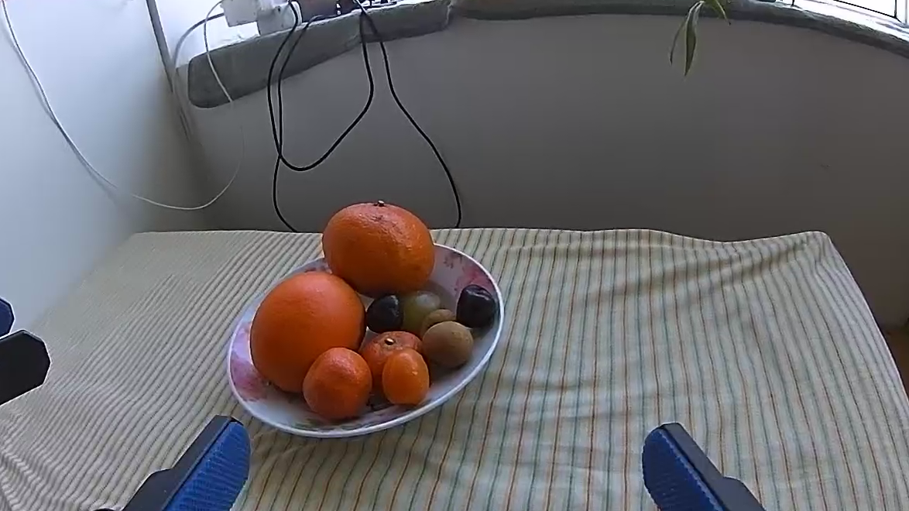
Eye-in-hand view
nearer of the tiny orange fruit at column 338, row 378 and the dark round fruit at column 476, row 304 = The tiny orange fruit.
